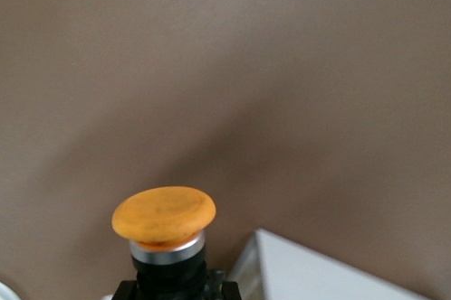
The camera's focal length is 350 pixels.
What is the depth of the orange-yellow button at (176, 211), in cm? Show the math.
Physical size ≈ 3.9 cm
Edges: (113, 229), (213, 202)
Apparent size = √((213 − 113)² + (229 − 202)²) = 104 px
Distance from the camera = focal length × physical size ÷ apparent size = 350 × 3.9 ÷ 104 = 13.1 cm
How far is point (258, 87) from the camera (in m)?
0.44
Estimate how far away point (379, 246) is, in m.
0.52
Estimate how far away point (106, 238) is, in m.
0.54
